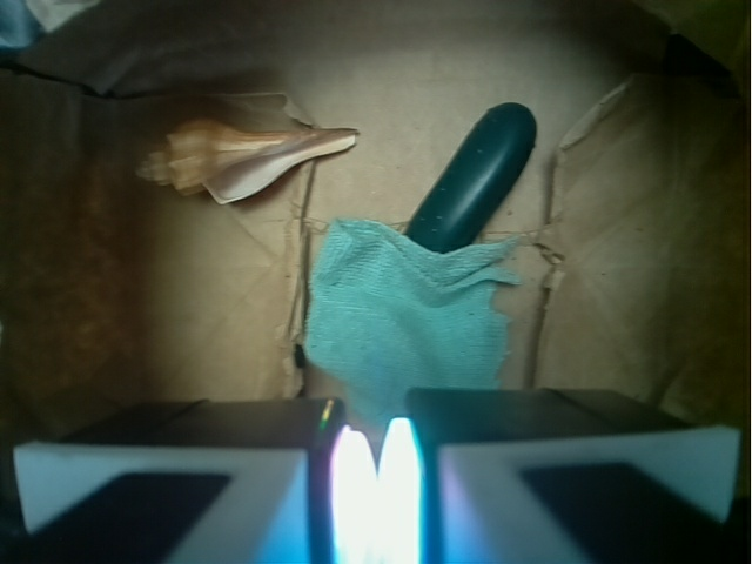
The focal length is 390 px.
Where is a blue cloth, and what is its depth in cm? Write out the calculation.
Location: (403, 317)
Edge pixels: (309, 314), (506, 339)
Span in pixels = sqrt((506 - 309)^2 + (339 - 314)^2) = 199 px
Physical span ≈ 8.4 cm
Depth = focal length * physical span / span in pixels = 390 * 8.4 / 199 = 16.5 cm
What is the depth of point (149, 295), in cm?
18.2
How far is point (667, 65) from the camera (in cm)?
13.3
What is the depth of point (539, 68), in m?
0.147
